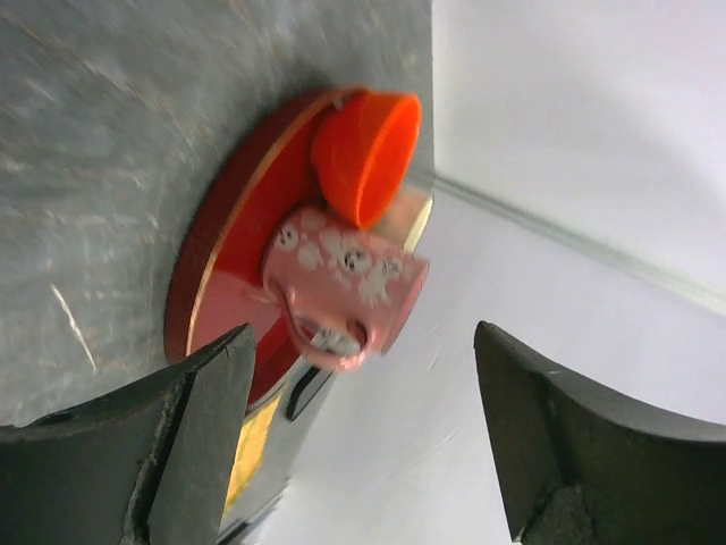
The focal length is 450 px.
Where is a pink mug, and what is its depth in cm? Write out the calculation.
Position in the image: (336, 277)
Endpoints: (305, 354), (361, 231)
Size in the image = √((361 - 305)² + (354 - 231)²) = 135 px
Physical size ≈ 10.7 cm
Distance from the camera = focal length · physical size / size in the image = 450 · 10.7 / 135 = 35.7 cm
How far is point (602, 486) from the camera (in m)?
0.067
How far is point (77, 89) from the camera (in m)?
0.165
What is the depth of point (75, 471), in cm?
5.8
